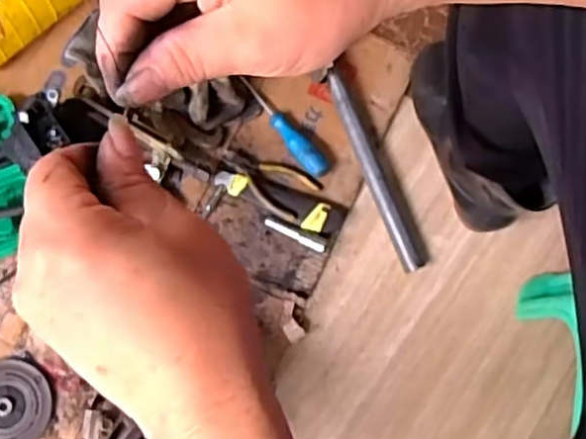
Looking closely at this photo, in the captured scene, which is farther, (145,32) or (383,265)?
(383,265)

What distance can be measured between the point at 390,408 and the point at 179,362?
0.592 m

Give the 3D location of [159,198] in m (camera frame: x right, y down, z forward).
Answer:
(-0.052, -0.008, 0.250)

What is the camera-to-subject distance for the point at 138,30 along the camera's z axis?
0.251 metres

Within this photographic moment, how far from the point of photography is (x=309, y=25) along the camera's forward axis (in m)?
0.252

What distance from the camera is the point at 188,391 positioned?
220 millimetres

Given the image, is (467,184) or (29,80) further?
(29,80)

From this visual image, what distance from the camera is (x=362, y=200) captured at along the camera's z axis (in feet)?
2.701

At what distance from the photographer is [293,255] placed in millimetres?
797

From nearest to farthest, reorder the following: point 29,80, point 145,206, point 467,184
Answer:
point 145,206
point 467,184
point 29,80

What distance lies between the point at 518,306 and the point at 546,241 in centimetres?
9.0

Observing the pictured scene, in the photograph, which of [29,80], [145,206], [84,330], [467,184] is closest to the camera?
[84,330]

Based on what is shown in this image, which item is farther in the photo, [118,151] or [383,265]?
[383,265]

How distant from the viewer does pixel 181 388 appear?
8.67 inches

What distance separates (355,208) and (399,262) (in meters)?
0.085

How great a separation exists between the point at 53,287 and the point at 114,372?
3.8 centimetres

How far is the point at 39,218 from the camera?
0.223 metres

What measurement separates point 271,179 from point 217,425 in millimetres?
607

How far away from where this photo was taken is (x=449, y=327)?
79.4 cm

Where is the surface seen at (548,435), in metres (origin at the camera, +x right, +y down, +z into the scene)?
(0.291, 0.248, 0.776)

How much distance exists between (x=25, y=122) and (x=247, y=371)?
2.018 feet

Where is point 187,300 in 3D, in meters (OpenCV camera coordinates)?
(-0.036, 0.027, 0.220)

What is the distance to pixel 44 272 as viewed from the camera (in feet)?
0.711
